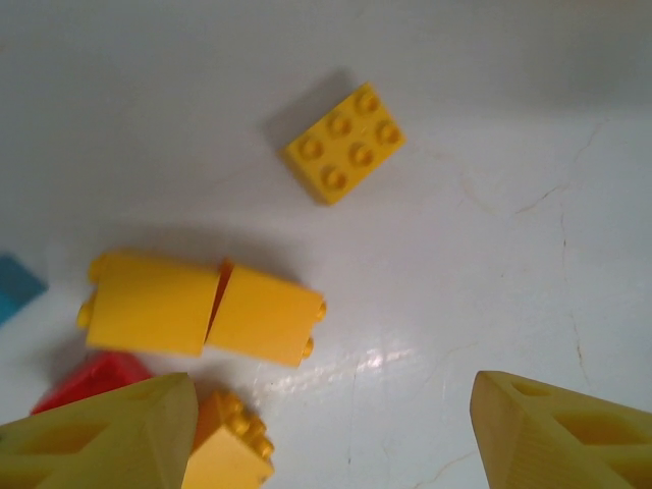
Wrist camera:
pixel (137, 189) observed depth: 0.164 m
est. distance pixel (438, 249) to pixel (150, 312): 0.146 m
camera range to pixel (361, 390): 0.208 m
